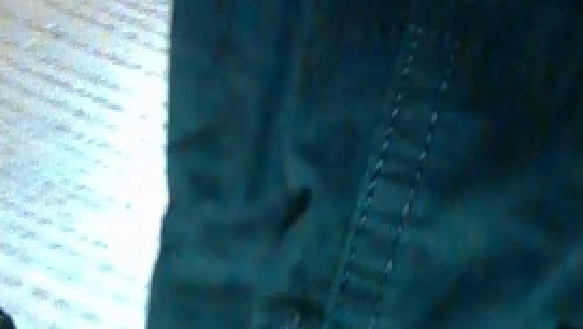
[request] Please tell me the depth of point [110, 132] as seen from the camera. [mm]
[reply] Somewhere near 154mm.
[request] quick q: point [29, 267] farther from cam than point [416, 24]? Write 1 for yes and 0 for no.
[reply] 1
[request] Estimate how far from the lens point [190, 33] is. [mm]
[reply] About 144mm from the camera.
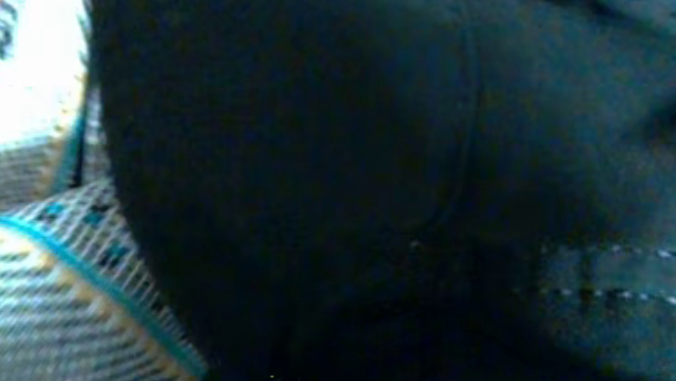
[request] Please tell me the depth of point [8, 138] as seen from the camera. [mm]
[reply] Somewhere near 99mm.
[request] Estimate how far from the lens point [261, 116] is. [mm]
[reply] About 119mm from the camera.
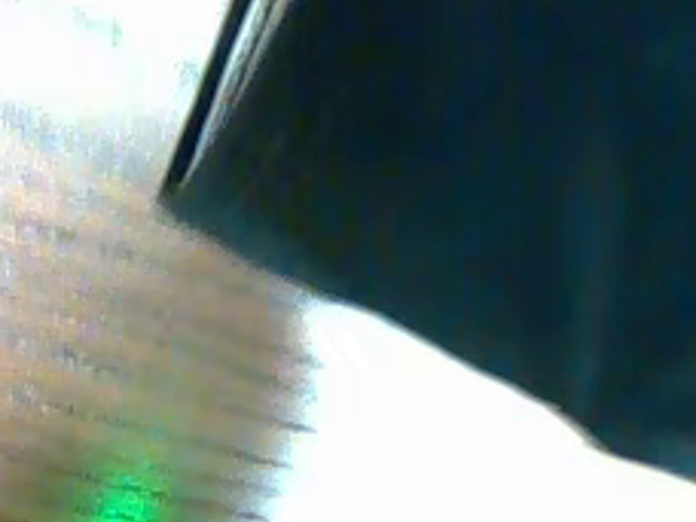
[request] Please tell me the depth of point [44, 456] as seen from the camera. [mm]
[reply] Somewhere near 136mm.
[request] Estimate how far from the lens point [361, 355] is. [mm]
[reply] About 122mm from the camera.
